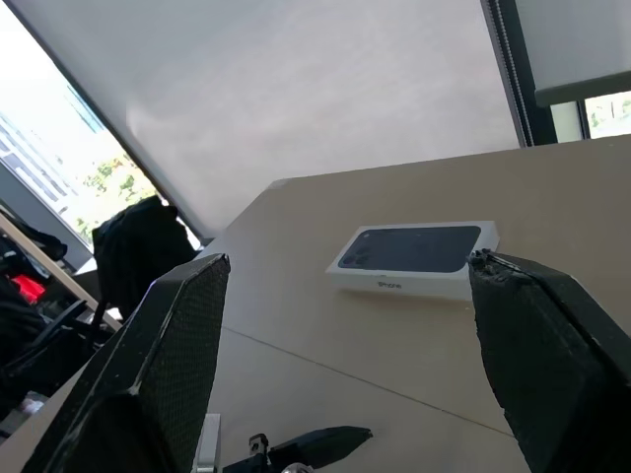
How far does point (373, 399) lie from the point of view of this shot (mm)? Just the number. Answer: 336
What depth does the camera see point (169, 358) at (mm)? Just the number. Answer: 64
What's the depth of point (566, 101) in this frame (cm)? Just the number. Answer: 60.1
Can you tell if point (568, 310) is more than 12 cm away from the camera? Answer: no
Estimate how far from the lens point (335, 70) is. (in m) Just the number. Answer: 0.825
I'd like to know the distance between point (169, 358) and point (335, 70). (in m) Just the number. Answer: 0.850
